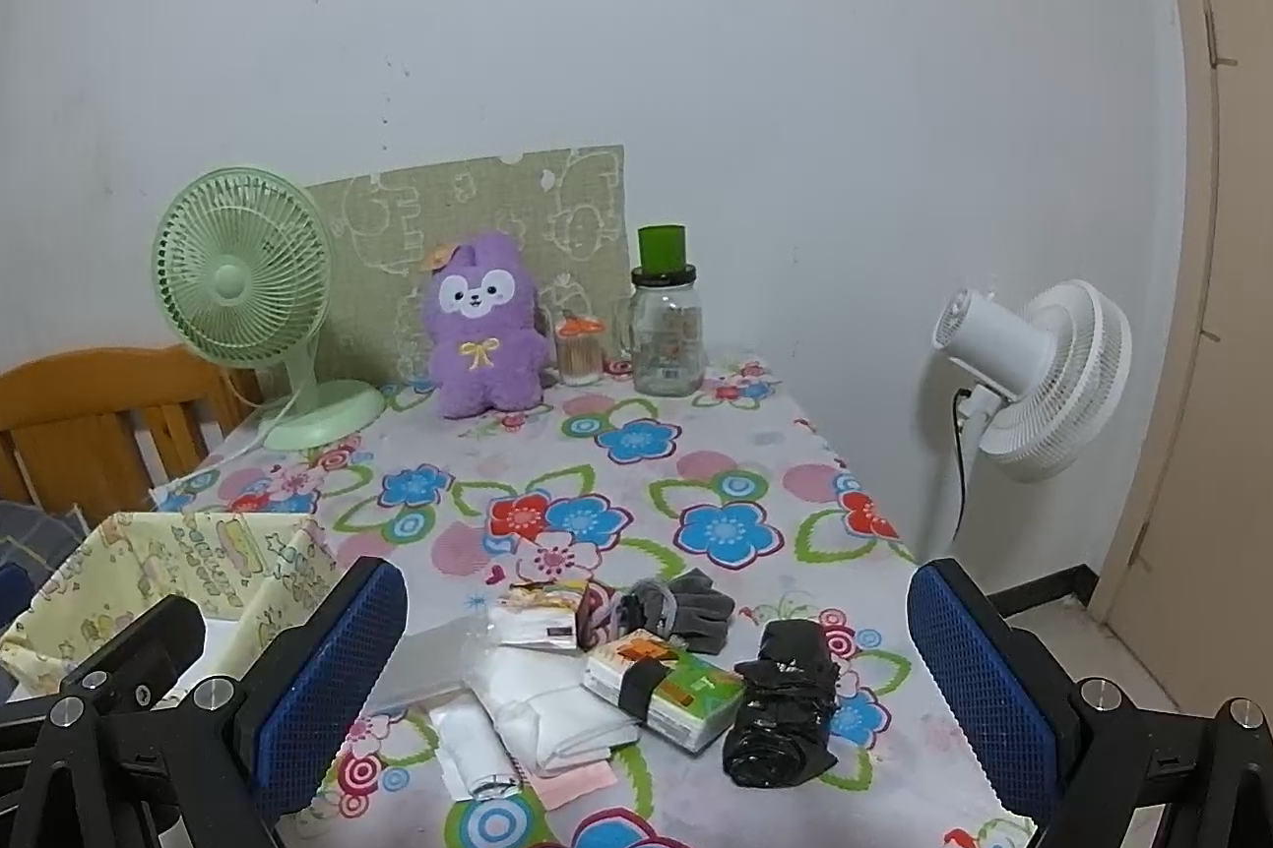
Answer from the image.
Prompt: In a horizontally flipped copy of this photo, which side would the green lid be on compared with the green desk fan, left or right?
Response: Left

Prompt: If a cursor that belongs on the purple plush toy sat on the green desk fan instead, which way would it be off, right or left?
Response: Left

